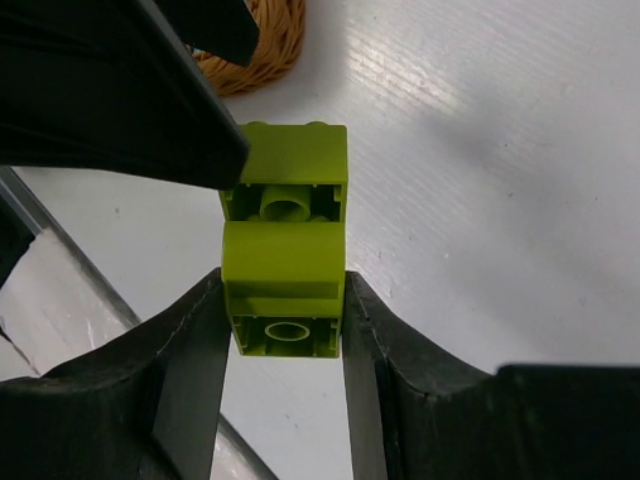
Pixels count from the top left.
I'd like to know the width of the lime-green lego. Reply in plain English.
I'd put it at 0.031 metres.
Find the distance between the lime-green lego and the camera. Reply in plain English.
0.127 metres, roughly.
